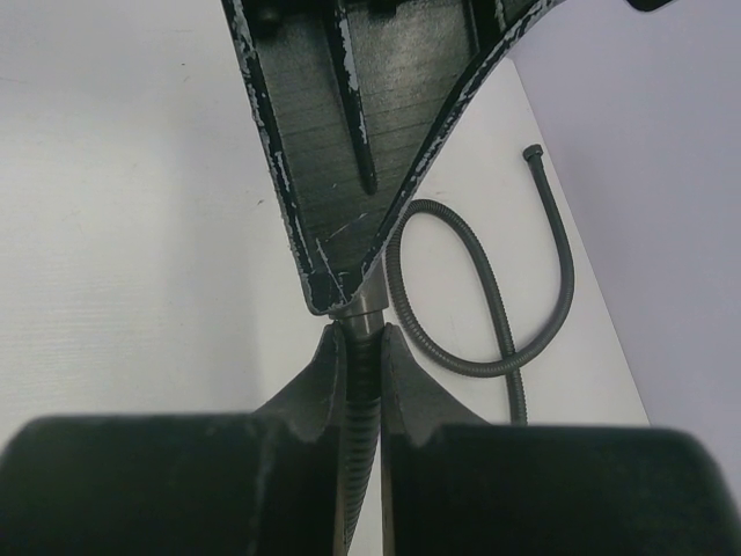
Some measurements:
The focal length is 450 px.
The hose at (x=515, y=359) sits on which side of the fingers, left or right?
=> right
Looking down the gripper's axis, how far ahead of the tips is the hose at (x=515, y=359)? [millimeters]
=> 137
